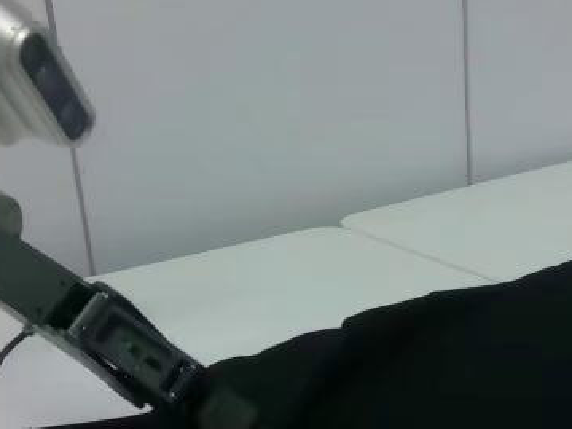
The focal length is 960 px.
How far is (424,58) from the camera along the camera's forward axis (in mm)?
949

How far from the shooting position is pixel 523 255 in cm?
73.9

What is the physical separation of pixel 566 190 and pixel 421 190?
144 millimetres

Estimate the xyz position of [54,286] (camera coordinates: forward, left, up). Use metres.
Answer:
(0.424, 0.101, -0.031)

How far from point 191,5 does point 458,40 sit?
27.4 cm

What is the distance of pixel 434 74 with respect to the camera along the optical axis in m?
0.957

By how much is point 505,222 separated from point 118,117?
0.348 metres

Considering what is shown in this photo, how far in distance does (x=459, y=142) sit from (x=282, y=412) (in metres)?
0.547

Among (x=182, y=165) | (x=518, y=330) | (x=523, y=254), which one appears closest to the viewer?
(x=518, y=330)

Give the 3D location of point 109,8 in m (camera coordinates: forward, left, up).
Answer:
(0.821, 0.148, 0.172)

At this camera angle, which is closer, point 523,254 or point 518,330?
point 518,330

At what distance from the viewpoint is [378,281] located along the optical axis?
0.718 m

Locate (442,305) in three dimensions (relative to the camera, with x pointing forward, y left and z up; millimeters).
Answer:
(628, -102, -59)

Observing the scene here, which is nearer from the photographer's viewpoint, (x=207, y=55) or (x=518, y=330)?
(x=518, y=330)

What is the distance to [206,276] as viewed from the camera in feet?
2.515

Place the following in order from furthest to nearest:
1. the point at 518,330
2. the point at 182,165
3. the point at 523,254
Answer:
the point at 182,165 > the point at 523,254 > the point at 518,330

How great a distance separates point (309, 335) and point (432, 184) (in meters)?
0.417

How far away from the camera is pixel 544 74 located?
1.008 m

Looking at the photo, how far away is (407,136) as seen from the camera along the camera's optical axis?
962 mm

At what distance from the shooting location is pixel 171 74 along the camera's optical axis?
2.802ft

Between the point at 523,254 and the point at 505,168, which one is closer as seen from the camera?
the point at 523,254

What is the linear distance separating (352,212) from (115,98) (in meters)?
0.262

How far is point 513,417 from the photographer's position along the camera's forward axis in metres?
0.478
